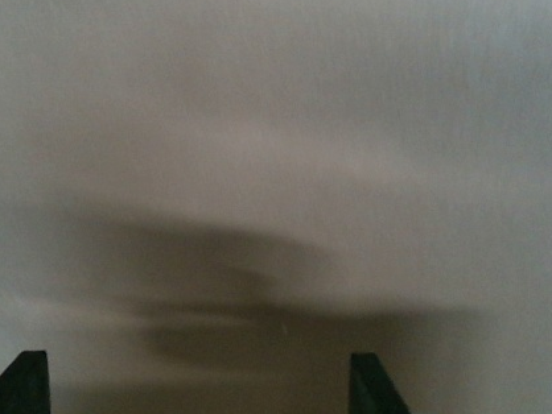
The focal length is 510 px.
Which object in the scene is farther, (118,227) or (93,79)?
(118,227)

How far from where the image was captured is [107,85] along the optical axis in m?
0.137

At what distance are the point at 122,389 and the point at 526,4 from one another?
0.184 m

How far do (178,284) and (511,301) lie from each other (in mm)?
116

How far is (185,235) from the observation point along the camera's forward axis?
0.163 metres

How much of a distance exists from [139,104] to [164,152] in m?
0.016

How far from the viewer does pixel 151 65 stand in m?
0.136

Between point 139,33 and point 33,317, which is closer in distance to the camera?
point 139,33

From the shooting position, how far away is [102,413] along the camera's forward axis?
0.654 feet

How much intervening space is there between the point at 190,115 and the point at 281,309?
7.6 cm

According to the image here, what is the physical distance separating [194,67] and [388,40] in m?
0.053

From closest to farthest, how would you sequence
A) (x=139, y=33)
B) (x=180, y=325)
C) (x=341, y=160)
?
(x=139, y=33) < (x=341, y=160) < (x=180, y=325)

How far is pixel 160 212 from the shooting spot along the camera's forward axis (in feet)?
0.518

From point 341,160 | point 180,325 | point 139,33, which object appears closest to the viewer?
point 139,33

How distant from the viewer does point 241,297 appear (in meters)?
0.177

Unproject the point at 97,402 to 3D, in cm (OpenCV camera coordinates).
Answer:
(-7.0, 7.7, 19.6)

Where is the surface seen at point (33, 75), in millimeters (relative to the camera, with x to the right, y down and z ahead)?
(-67, -36, 134)

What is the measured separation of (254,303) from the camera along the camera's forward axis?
17.8 centimetres

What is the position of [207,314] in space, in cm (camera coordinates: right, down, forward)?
(-2.4, 3.8, 17.9)

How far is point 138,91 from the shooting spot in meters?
0.139

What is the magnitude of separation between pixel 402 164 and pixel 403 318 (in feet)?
0.199

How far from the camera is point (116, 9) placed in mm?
128

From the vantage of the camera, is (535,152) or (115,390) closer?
(535,152)
